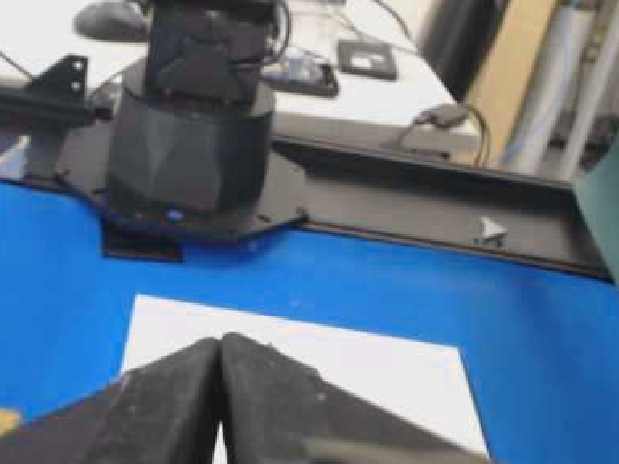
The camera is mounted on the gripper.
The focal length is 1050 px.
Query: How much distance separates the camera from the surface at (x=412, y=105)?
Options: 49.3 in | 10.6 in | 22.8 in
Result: 49.3 in
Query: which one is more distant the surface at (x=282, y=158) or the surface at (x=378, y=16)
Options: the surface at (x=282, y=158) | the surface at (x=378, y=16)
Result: the surface at (x=378, y=16)
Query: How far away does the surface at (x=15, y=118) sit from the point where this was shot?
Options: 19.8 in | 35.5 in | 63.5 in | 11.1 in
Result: 35.5 in
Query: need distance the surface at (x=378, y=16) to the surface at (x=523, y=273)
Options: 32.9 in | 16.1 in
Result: 32.9 in
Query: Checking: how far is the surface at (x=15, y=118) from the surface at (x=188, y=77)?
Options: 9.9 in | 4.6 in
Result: 9.9 in
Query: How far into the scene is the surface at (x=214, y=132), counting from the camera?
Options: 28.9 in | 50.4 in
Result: 28.9 in
